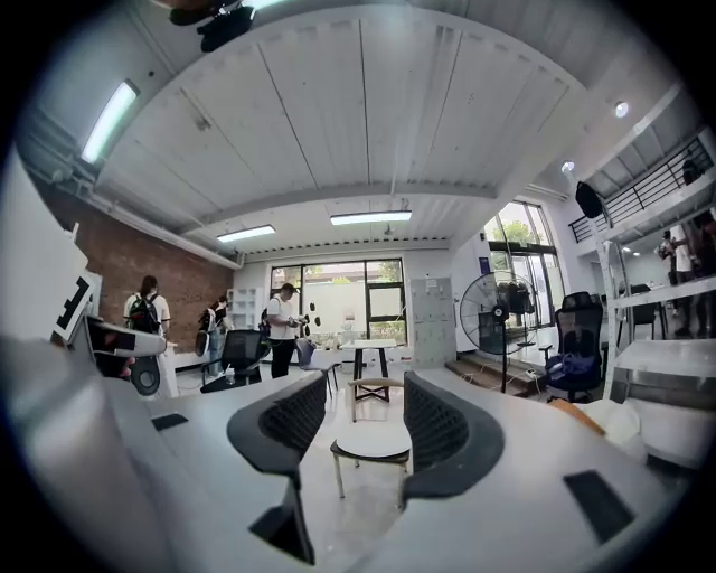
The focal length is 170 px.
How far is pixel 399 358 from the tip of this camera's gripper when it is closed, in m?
5.24

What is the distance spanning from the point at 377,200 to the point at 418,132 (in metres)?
1.79

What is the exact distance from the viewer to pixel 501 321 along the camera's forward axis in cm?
192.9

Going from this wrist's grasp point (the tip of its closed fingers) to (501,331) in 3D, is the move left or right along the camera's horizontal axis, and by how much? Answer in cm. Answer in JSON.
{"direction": "right", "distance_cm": 200.1}

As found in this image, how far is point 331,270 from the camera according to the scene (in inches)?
246.29

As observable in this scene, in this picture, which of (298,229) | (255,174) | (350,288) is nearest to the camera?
(255,174)

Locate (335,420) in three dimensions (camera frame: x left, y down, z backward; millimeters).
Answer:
(465, 2031, -2231)

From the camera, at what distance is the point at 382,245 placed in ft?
18.77

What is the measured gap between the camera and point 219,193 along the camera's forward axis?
8.765ft

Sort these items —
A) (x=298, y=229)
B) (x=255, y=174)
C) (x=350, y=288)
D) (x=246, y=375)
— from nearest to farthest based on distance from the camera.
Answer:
(x=246, y=375)
(x=255, y=174)
(x=298, y=229)
(x=350, y=288)

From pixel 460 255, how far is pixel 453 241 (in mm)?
719

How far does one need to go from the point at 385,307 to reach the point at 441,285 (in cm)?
205.3

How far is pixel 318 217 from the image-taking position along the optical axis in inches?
163.79

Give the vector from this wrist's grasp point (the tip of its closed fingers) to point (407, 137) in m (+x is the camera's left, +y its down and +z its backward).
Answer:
(-0.656, -2.368, -1.965)

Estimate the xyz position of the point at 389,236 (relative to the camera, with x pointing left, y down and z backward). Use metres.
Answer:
(-0.811, -1.699, -5.463)

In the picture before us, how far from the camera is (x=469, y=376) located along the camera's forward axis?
3.24m

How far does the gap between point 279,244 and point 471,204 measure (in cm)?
594.6

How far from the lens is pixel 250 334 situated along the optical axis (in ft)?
8.41

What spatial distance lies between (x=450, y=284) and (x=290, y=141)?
5.26m

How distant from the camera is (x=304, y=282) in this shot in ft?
20.32

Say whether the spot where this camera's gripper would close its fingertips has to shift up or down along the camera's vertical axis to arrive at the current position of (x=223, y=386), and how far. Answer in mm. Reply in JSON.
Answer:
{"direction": "down", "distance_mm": 1330}

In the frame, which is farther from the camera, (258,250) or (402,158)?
(258,250)

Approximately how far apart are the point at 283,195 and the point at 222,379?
11.800 feet

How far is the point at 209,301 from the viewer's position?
466.5 cm

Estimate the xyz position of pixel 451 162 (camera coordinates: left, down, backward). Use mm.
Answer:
(-1567, -2288, -2509)

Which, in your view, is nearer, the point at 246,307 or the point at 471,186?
the point at 471,186

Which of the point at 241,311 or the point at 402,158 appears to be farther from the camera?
the point at 241,311
